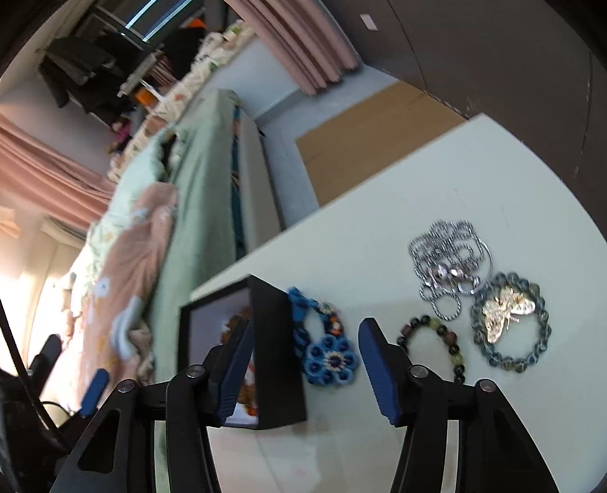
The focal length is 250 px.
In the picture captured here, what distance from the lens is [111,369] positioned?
282mm

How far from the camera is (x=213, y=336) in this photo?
23.1 centimetres

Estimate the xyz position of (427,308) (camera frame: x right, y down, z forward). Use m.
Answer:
(0.087, 0.042, 0.153)

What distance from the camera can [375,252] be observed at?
0.643 ft

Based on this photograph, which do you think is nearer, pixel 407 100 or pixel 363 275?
pixel 363 275

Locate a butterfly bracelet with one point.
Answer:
[509, 318]

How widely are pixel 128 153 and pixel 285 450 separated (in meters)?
1.939

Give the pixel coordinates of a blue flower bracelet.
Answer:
(328, 350)

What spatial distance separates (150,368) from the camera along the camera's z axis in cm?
30.1

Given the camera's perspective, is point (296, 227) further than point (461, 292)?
Yes

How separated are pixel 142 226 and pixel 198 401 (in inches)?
22.87

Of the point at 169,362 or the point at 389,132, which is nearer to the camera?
the point at 169,362

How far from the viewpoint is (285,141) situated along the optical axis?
1279 mm

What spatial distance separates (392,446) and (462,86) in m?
0.948

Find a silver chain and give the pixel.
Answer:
(449,263)

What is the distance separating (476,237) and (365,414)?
0.152 meters

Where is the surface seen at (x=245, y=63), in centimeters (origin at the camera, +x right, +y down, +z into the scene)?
(-34.6, -112.4, 116.1)

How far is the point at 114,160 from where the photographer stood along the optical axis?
4.769ft

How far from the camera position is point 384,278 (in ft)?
0.597

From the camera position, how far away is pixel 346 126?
1039mm

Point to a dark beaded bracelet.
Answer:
[433, 346]
